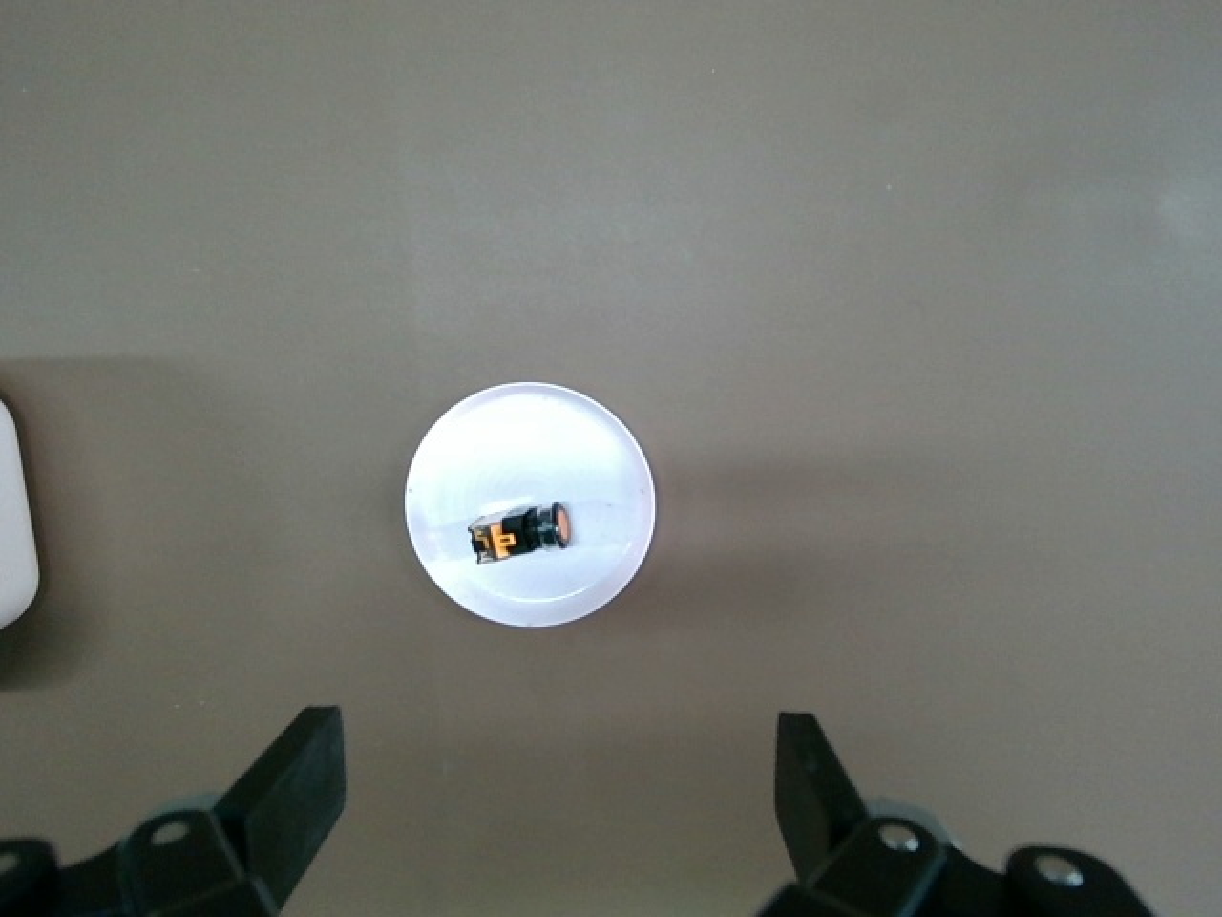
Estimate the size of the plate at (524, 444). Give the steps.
True span ≈ 18.5 cm
Opposite edges: (405, 504), (653, 504)
Span in the image = 653 - 405 = 248 px
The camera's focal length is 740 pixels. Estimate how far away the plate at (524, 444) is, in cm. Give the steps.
Depth = focal length * true span / span in the image = 740 * 18.5 / 248 = 55.2 cm
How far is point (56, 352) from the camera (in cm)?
54.8
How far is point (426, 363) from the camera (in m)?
0.549
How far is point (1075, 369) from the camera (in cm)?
54.7
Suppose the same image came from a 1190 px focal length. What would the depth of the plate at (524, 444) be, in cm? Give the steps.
Depth = focal length * true span / span in the image = 1190 * 18.5 / 248 = 88.8 cm
